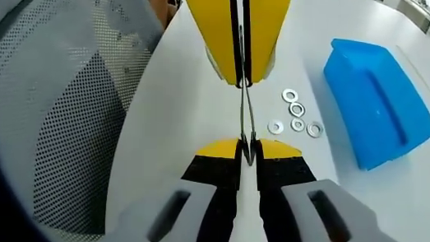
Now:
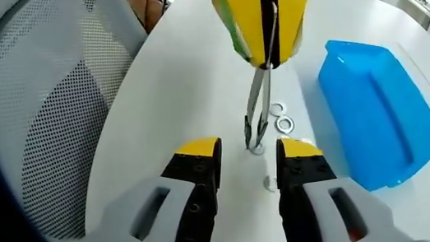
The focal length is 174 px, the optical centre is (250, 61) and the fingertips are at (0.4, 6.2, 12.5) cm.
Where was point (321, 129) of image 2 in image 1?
[327, 114]
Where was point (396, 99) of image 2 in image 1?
[393, 92]
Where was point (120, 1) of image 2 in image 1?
out of view
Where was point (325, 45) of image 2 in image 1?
[331, 42]
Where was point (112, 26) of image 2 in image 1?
[130, 20]
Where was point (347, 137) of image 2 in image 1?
[350, 122]
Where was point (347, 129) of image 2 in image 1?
[350, 116]
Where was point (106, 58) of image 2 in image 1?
[124, 51]
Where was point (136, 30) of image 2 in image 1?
[154, 25]
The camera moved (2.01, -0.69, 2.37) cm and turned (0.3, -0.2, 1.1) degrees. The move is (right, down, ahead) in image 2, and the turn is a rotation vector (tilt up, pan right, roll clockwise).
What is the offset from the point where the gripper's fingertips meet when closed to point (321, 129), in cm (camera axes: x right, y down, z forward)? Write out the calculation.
Same point in image 1: (327, 114)
Lens distortion: too large to triangulate
Depth ≈ 15.6 cm
Right of the camera ≈ 7.2 cm
Down from the camera ≈ 6.9 cm
From the fingertips = (right, down, depth) - fingertips = (7.2, 6.9, 15.6) - (0.4, 6.2, 12.5) = (6.8, 0.7, 3.1) cm
Between the fingers? no
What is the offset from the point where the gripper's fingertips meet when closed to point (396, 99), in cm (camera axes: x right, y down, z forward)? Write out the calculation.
Same point in image 1: (393, 92)
Lens distortion: too large to triangulate
Depth ≈ 16.9 cm
Right of the camera ≈ 19.9 cm
Down from the camera ≈ 5.2 cm
From the fingertips = (right, down, depth) - fingertips = (19.9, 5.2, 16.9) - (0.4, 6.2, 12.5) = (19.5, -1.0, 4.4) cm
Between the fingers? no
